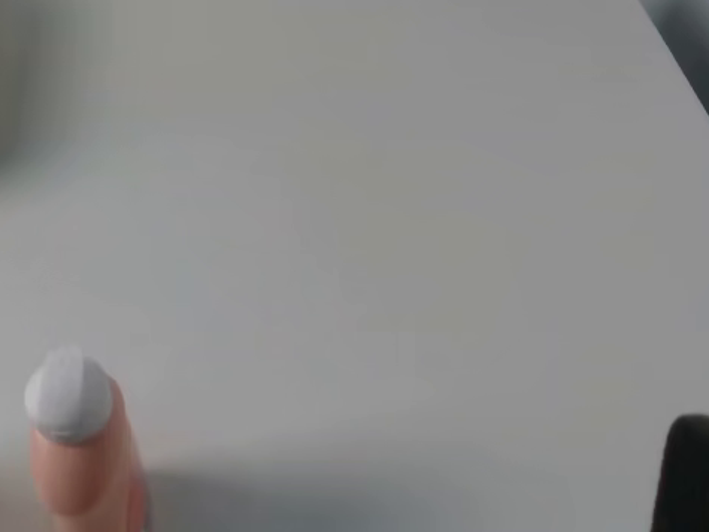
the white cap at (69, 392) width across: 3.0 cm
